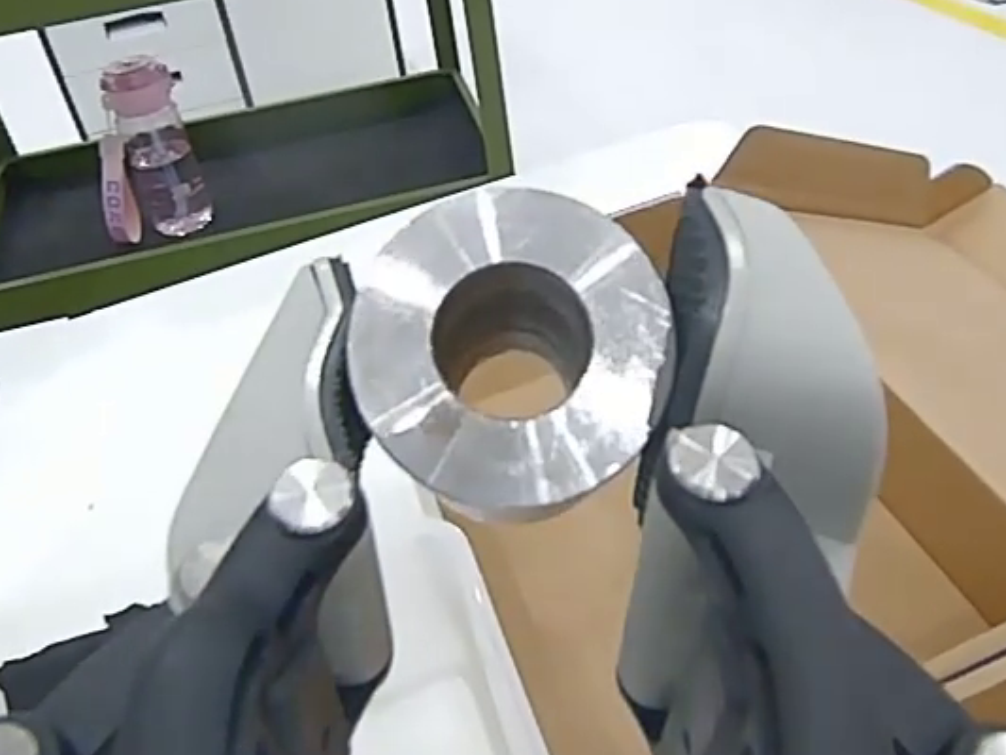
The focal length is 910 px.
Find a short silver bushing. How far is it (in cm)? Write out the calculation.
Position in the image: (493, 270)
Edges: (348, 353), (667, 353)
Size in pixels = 667 - 348 = 319 px
True size ≈ 3.8 cm
Depth = focal length * true size / size in pixels = 910 * 3.8 / 319 = 10.8 cm
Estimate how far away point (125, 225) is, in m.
1.085
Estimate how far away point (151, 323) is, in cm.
65.8
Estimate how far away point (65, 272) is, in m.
0.968
